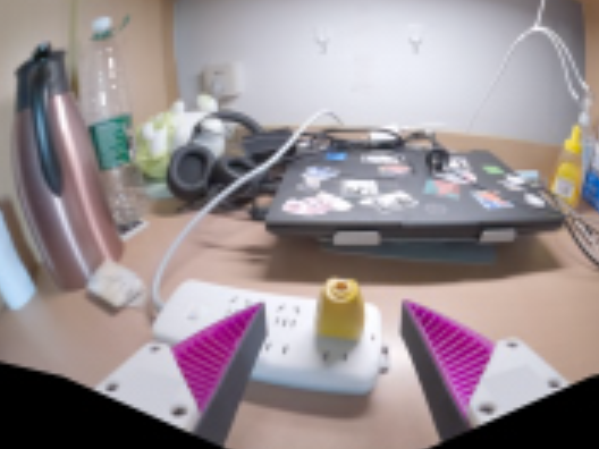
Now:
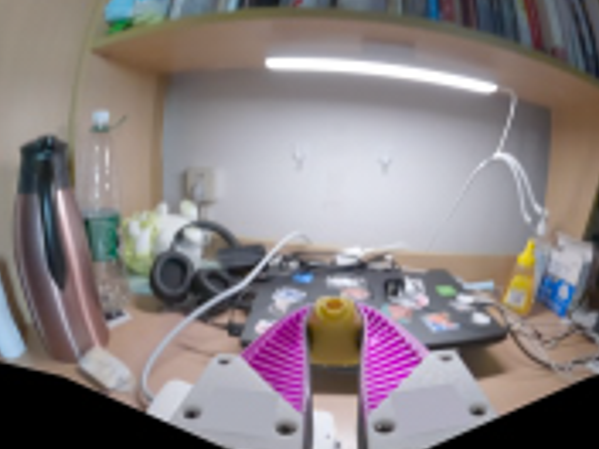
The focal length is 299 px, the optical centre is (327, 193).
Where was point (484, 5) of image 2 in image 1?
out of view
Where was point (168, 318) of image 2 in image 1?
[187, 216]
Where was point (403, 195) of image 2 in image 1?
[438, 76]
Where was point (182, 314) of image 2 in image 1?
[200, 209]
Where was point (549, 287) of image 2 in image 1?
[594, 185]
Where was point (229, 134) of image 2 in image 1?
[245, 27]
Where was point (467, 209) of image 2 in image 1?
[506, 94]
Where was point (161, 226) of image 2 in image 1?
[177, 123]
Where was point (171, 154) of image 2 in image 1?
[186, 59]
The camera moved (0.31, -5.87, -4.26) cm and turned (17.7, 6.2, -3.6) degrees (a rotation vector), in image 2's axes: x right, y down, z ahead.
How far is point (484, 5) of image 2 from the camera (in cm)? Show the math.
Match in image 1: out of view, so can't triangulate
Depth by eye ≈ 36.7 cm
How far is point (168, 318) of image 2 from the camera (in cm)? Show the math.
Match in image 1: (187, 216)
Lens distortion: too large to triangulate
Depth by eye ≈ 39.7 cm
